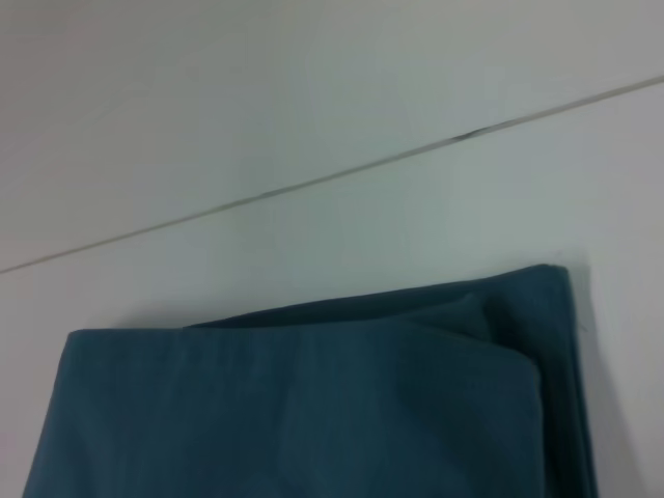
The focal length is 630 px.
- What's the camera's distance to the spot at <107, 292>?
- around 37.5 cm
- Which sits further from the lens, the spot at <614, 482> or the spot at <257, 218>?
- the spot at <257, 218>
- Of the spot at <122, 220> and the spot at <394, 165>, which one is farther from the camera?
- the spot at <122, 220>
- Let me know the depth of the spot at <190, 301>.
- around 33.8 cm
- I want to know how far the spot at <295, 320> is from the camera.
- around 29.5 cm
